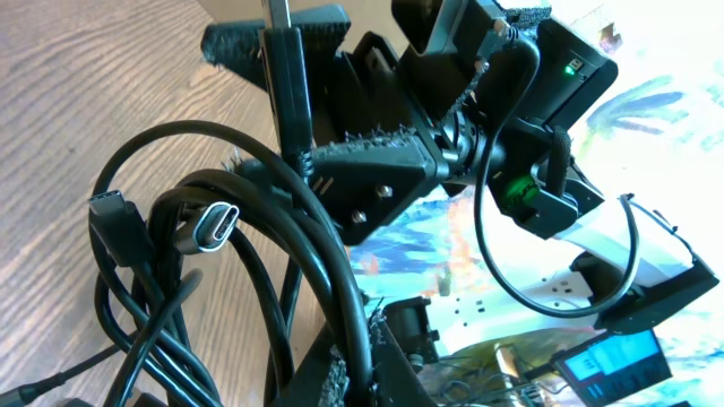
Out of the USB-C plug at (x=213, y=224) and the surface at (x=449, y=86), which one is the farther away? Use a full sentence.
Between the USB-C plug at (x=213, y=224) and the surface at (x=449, y=86), the more distant from the lens is the surface at (x=449, y=86).
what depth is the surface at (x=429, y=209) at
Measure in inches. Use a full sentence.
The surface at (x=429, y=209) lies at roughly 42.8in from the camera.
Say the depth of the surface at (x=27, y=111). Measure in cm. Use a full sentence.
In this image, the depth of the surface at (x=27, y=111) is roughly 34.5cm.
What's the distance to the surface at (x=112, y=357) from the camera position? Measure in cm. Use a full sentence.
Along the camera's viewing axis, the surface at (x=112, y=357) is 30.7cm out.
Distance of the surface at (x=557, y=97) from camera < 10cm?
Nope
